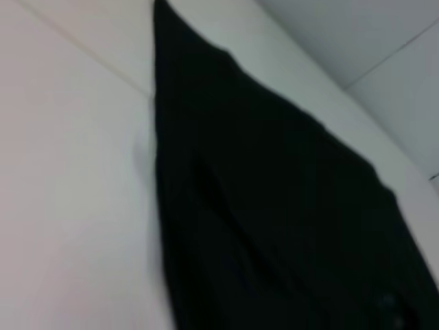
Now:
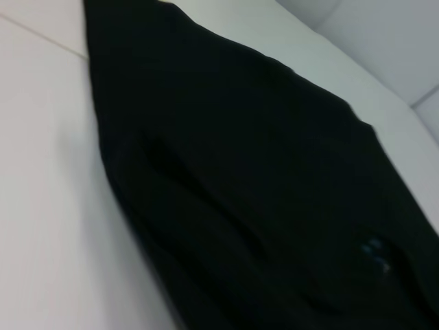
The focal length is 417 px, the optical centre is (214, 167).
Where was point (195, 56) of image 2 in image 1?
[240, 104]
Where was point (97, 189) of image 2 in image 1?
[151, 219]
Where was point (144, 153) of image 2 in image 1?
[192, 191]
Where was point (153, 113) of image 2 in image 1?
[202, 153]
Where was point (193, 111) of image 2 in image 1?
[235, 156]
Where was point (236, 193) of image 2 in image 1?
[268, 241]
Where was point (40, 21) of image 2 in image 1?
[116, 57]
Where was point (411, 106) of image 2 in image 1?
[431, 178]
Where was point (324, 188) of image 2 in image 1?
[345, 247]
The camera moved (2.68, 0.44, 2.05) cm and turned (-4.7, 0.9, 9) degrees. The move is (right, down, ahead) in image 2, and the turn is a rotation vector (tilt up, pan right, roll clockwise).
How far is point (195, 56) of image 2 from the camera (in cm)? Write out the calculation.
In image 1: (240, 104)
Lens distortion: small
Without the rotation = (240, 104) rotated by (4.7, -0.9, -9) degrees = (221, 66)
Shift in x = 221 - 195 = 26 px
Pixels from centre = 221 - 214 = 7 px
Depth = (focal length * move right - pixels from centre * move ahead) / shift = (417 * 2.68 - 7 * 2.05) / 26 = (1117.56 - 14.35) / 26 = 1103.21 / 26 = 42.4 cm
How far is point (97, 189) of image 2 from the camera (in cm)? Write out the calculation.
In image 1: (151, 219)
Lens distortion: small
Without the rotation = (151, 219) rotated by (4.7, -0.9, -9) degrees = (151, 194)
Shift in x = 151 - 97 = 54 px
Pixels from centre = 151 - 214 = -63 px
Depth = (focal length * move right - pixels from centre * move ahead) / shift = (417 * 2.68 - (-63) * 2.05) / 54 = (1117.56 - (-129.15)) / 54 = 1246.71 / 54 = 23.1 cm
